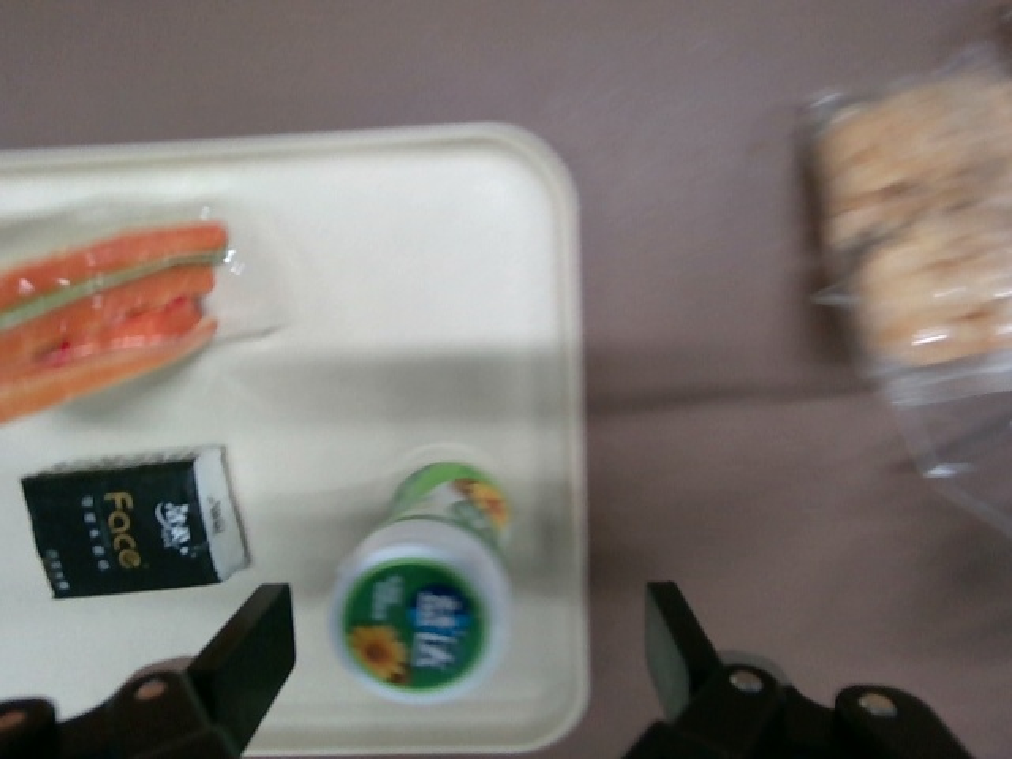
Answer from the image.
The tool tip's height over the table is 11 centimeters.
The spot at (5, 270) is 7 centimeters above the table.
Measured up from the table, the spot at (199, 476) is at 2 centimeters.
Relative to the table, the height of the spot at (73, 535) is 3 centimeters.
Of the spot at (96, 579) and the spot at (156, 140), the spot at (156, 140) is lower.
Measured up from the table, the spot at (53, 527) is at 3 centimeters.
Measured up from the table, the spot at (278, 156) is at 0 centimeters.
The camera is 25 centimeters above the table.
